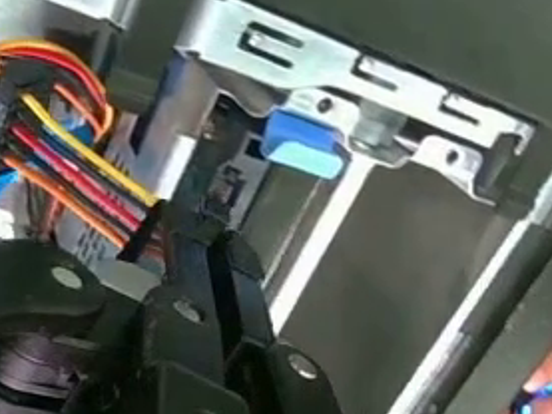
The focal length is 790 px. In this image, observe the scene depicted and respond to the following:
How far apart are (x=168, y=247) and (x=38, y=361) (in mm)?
43

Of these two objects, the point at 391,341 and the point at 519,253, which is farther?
the point at 391,341

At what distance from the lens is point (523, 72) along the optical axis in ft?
0.552

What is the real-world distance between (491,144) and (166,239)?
7.6 centimetres

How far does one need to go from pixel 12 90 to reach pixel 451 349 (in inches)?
4.87

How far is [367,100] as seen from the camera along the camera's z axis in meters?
0.179

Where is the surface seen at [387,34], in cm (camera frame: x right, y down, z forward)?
(2.0, -3.1, 15.5)

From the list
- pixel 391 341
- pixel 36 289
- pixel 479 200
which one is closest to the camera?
pixel 36 289

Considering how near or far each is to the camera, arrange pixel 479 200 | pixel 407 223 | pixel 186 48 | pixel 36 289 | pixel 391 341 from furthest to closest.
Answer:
pixel 407 223, pixel 391 341, pixel 479 200, pixel 186 48, pixel 36 289

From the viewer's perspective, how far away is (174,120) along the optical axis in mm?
188

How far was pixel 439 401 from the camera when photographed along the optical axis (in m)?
0.207

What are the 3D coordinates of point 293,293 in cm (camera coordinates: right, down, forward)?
(0.4, 2.1, 19.7)

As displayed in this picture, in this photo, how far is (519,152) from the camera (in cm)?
18.5

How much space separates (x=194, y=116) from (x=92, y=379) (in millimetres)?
86

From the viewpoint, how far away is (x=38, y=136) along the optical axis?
0.155 meters

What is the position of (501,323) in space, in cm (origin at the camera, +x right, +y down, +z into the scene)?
(5.4, 2.9, 20.0)

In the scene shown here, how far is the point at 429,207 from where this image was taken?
24.2 cm

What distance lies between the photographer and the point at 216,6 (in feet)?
0.475

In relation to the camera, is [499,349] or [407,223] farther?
[407,223]

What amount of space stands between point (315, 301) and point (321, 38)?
0.498ft

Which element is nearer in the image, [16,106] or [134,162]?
[16,106]

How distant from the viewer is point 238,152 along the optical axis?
0.177 m

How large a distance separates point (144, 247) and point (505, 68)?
78mm
